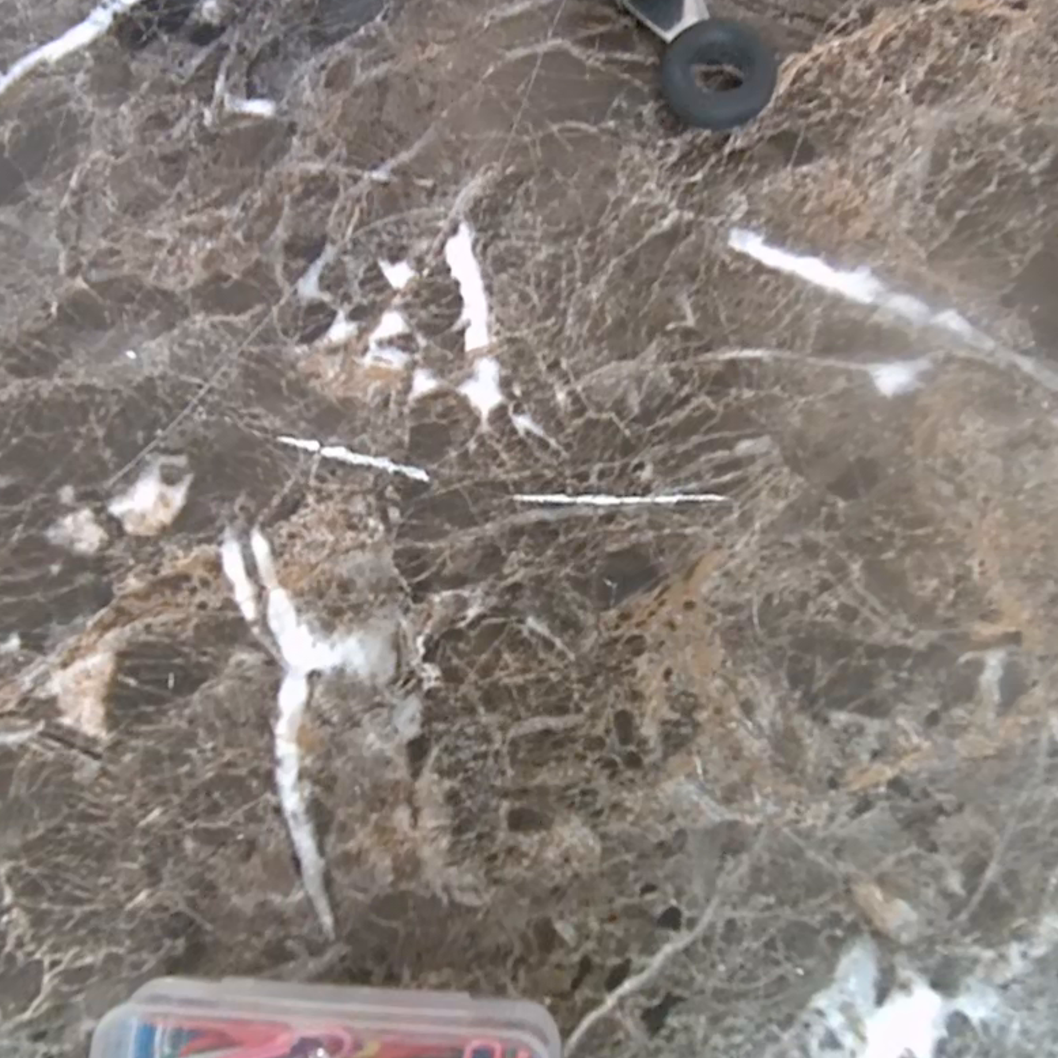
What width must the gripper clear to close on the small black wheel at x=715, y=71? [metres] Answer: Just about 0.023 m.
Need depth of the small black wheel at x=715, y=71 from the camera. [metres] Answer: It's roughly 0.188 m from the lens.
